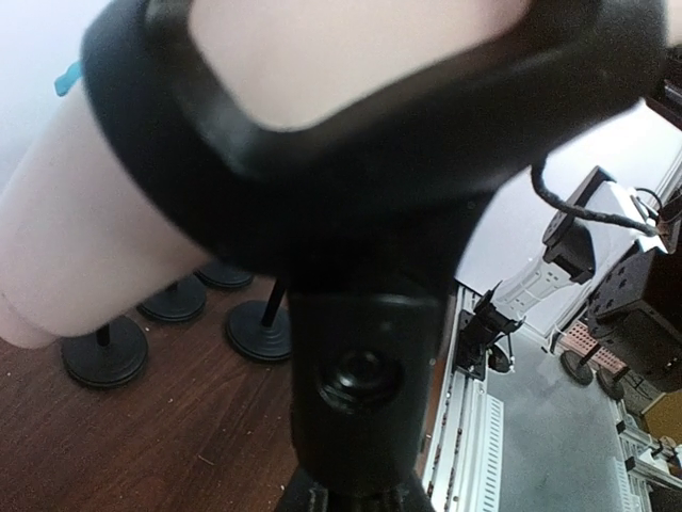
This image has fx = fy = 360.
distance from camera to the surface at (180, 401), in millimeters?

In this image, the depth of the surface at (180, 401) is roughly 369 mm.

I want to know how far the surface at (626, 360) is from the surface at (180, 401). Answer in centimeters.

Going straight from the surface at (626, 360) to the surface at (180, 401) covers 42.6 cm.

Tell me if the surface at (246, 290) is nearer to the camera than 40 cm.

No.

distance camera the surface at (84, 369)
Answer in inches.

In camera coordinates, the surface at (84, 369) has a depth of 12.7 in.

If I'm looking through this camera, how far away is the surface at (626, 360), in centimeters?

The z-distance from the camera to the surface at (626, 360) is 15.4 cm.

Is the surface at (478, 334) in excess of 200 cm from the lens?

No.

